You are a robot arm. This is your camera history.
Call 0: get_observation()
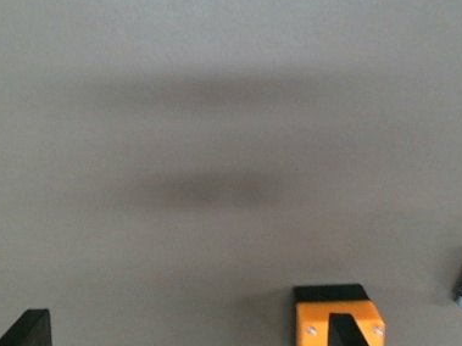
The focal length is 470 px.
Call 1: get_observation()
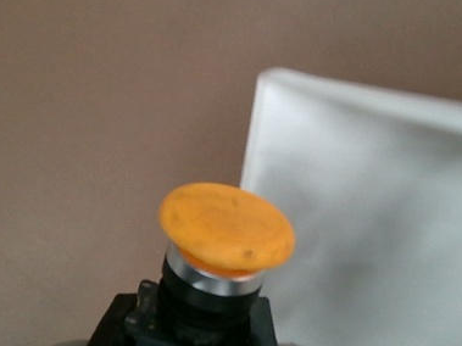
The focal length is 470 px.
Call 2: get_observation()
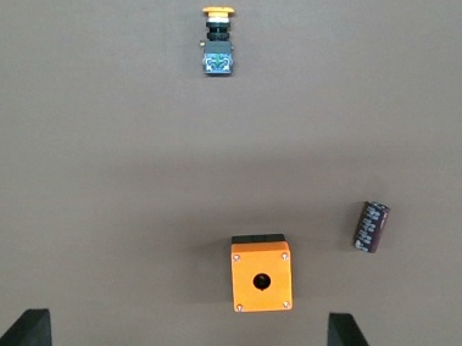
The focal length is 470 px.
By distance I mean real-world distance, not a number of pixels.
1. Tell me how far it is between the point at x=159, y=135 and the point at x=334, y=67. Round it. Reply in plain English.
roughly 24cm
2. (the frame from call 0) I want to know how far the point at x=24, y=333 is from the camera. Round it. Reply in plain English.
The point at x=24, y=333 sits about 13cm away.
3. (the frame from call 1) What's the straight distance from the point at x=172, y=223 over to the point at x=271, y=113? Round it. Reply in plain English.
~10cm
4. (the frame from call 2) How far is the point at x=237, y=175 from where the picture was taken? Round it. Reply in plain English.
Estimated at 62cm.
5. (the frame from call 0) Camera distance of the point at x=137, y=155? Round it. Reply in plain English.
Roughly 43cm from the viewpoint.
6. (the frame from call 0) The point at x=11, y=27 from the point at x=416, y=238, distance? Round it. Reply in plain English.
42cm
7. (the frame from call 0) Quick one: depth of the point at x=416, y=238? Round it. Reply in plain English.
It's 47cm away.
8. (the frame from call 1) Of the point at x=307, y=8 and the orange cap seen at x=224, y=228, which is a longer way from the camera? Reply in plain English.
The point at x=307, y=8 is further away.
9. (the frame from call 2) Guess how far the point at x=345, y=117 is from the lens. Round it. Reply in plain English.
Roughly 61cm from the viewpoint.
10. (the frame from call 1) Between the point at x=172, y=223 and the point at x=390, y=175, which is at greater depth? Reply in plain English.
The point at x=390, y=175 sits farther back.
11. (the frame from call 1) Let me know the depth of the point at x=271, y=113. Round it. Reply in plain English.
I'd say 21cm.
